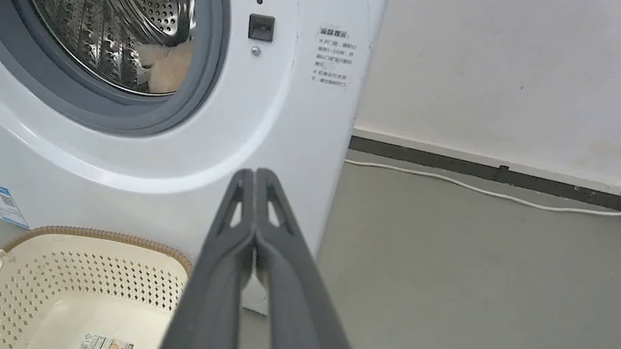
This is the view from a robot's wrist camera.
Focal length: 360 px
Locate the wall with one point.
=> (549, 30)
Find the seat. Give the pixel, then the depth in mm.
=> I can't spot any seat.
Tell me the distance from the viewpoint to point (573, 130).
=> 868 millimetres
